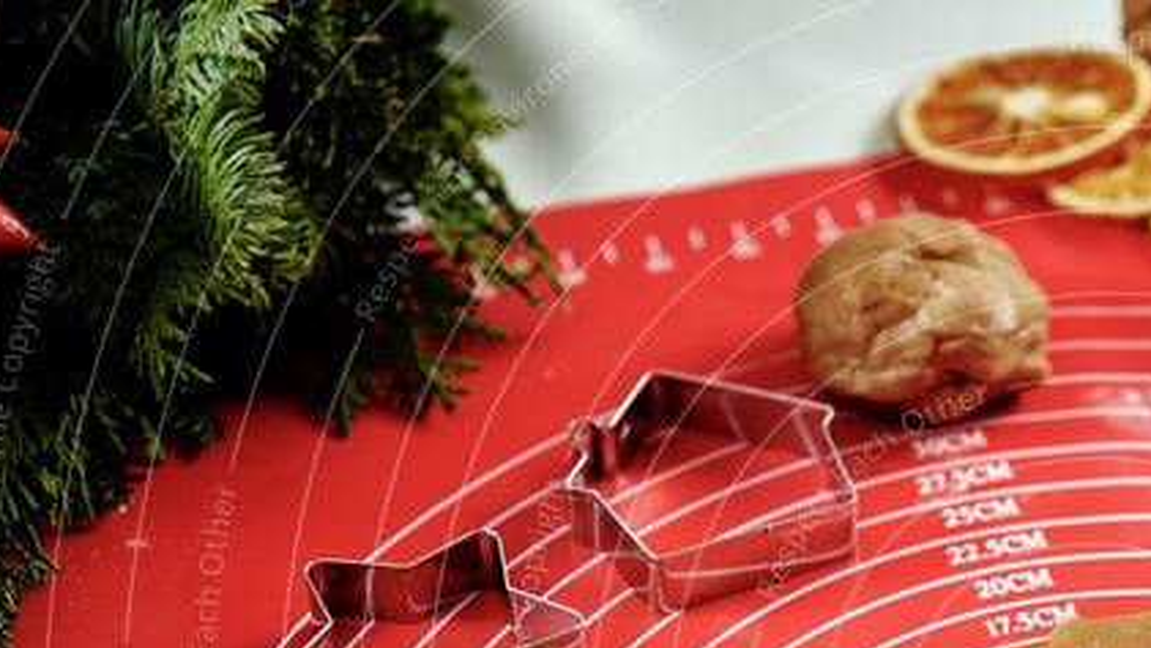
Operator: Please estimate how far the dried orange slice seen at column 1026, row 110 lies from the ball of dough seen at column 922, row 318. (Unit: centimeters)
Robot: Approx. 11.1 centimeters
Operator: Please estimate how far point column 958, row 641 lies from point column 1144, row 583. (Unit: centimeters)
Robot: Approx. 4.1 centimeters
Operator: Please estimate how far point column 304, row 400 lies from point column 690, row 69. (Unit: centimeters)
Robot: Approx. 15.5 centimeters
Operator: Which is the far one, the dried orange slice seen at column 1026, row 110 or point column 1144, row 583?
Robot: The dried orange slice seen at column 1026, row 110
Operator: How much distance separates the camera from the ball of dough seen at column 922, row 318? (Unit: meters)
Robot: Approx. 0.763 meters
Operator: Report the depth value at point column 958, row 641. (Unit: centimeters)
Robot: Approx. 72.4 centimeters
